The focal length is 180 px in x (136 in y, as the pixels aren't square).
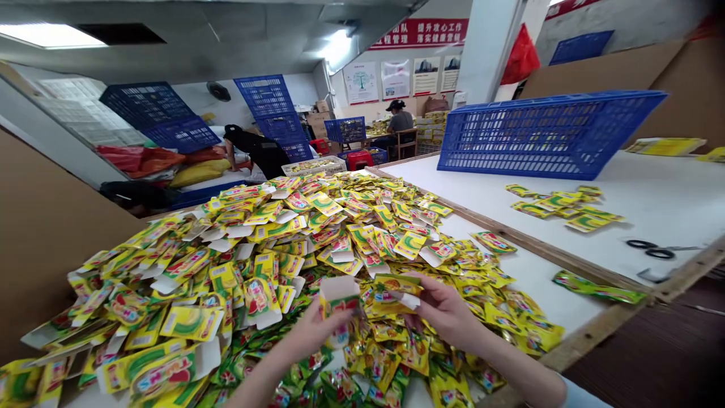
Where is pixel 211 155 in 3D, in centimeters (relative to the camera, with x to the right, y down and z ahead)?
(-210.9, -93.9, 261.9)

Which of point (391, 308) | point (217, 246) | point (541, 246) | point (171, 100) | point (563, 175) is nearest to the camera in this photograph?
point (391, 308)

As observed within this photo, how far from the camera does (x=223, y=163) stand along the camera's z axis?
2.53m

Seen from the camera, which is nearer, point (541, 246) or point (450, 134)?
point (541, 246)

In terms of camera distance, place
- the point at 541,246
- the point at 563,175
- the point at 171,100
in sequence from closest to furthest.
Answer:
the point at 541,246, the point at 563,175, the point at 171,100

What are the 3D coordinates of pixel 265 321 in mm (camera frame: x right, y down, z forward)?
(-175, 309, 350)

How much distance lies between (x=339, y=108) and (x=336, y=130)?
2069 millimetres

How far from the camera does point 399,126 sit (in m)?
2.61

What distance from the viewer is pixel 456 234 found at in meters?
0.58

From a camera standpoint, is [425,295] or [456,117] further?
[456,117]

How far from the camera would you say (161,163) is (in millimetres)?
2066

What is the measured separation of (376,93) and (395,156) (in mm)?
2413

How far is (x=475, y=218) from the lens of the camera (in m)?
0.63

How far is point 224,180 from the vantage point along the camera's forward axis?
7.143ft

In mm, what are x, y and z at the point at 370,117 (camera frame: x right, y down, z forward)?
(414, -2846, 4407)

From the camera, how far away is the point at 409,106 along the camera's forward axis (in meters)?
4.90

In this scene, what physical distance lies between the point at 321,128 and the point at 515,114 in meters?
4.65

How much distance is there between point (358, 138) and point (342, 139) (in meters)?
0.27

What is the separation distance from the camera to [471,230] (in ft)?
1.91

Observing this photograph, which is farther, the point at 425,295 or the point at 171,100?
the point at 171,100

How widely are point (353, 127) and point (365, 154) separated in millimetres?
873

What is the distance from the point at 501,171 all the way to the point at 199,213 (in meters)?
1.38

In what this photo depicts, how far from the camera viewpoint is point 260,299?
14.48 inches
